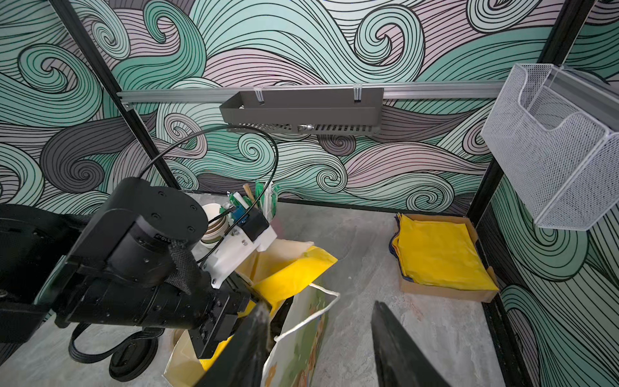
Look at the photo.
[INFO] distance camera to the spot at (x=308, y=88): 58 cm
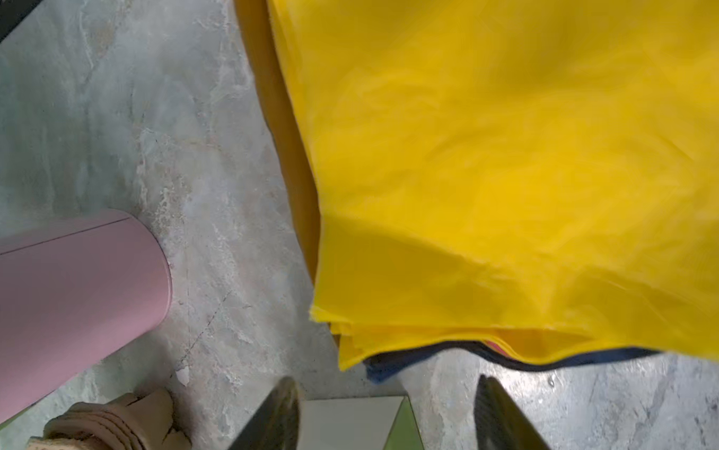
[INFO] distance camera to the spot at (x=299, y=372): 29 cm
